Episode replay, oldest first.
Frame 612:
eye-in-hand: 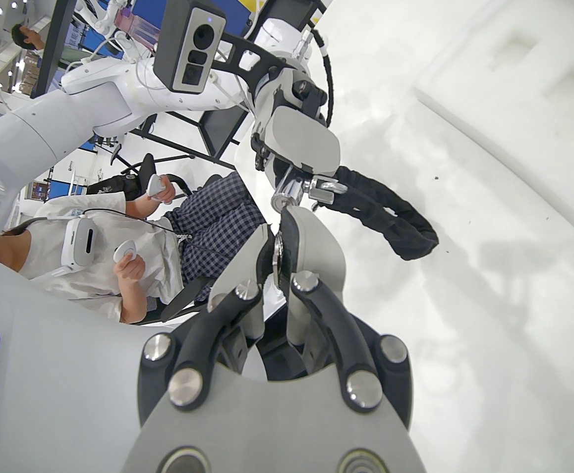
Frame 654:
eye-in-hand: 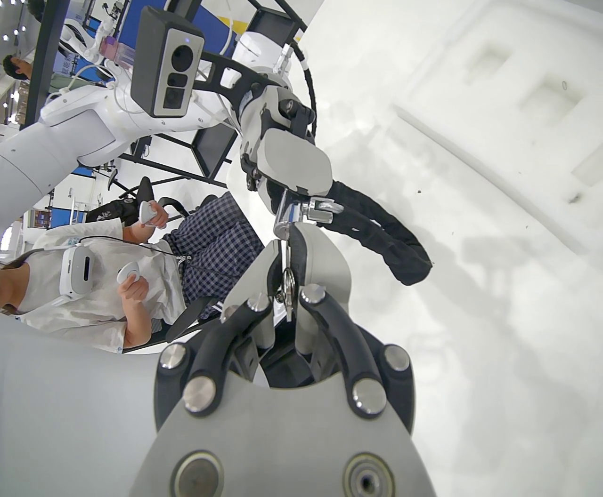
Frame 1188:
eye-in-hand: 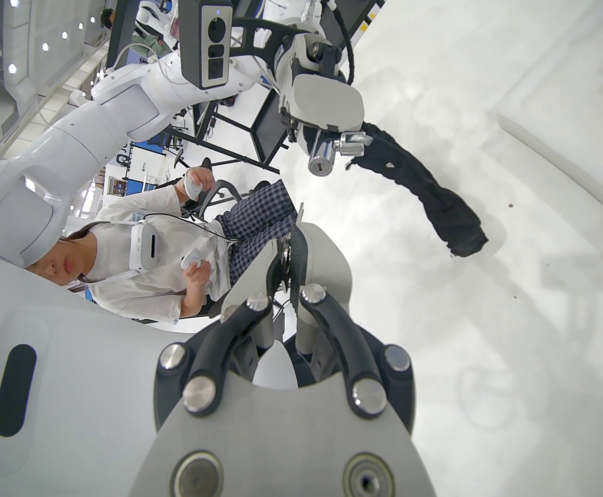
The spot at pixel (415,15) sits three hundred seventy-one millimetres from the camera.
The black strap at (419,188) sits one hundred eighty-six millimetres from the camera.
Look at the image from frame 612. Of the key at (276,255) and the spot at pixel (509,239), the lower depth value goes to the key at (276,255).
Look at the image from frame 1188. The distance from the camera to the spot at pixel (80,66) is four thousand one hundred ninety-nine millimetres.
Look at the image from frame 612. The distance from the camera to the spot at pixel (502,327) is two hundred seventy-seven millimetres.
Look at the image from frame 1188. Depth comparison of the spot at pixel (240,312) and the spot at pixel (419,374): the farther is the spot at pixel (419,374).
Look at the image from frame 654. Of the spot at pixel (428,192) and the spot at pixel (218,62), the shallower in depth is the spot at pixel (218,62).
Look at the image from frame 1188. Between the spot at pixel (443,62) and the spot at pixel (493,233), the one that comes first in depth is the spot at pixel (493,233).
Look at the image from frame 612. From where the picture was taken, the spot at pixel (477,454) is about two hundred seventy-six millimetres away.
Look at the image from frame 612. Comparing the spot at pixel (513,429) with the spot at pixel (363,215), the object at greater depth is the spot at pixel (513,429).
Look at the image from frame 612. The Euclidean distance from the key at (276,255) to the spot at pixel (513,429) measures three hundred eighty millimetres.
